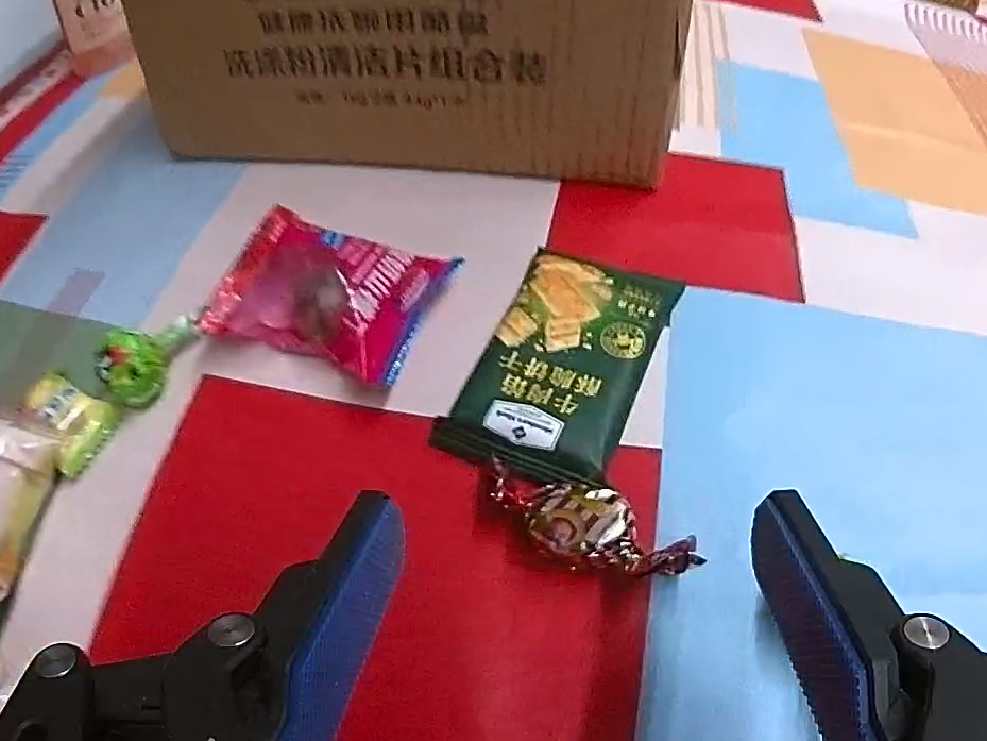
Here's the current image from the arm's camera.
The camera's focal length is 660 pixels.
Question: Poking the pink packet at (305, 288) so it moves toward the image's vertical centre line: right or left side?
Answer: left

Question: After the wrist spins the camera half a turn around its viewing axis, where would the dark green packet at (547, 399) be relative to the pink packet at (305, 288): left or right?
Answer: left

